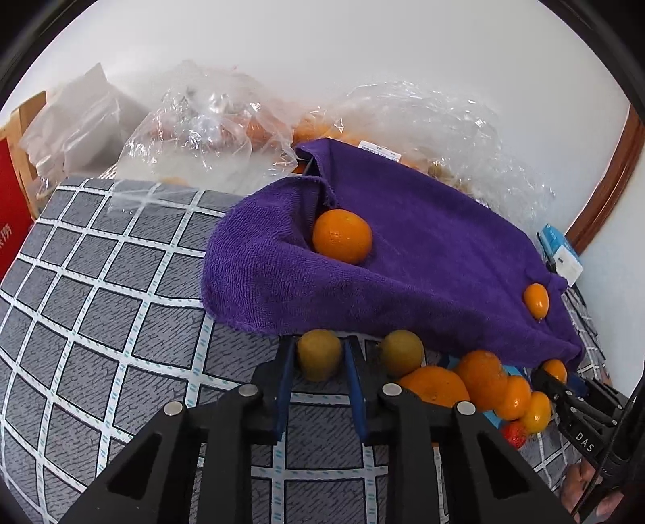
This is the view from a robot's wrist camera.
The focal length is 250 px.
Q: Estimate how far from the lens the spot at <124, 277> is.
A: 11.9 centimetres
Q: What is the depth value of the spot at <159, 447>?
A: 4.6 centimetres
Q: Report the depth value at the spot at <144, 414>.
A: 8.0 centimetres
Q: I want to know how far the spot at <274, 226> is from the camera.
A: 12.1 centimetres
Q: Is the spot at <378, 165> further back in the scene than the spot at <198, 229>? (Y/N)
A: Y
Q: How far does the camera sit from the spot at <375, 279>?
A: 12.2 centimetres
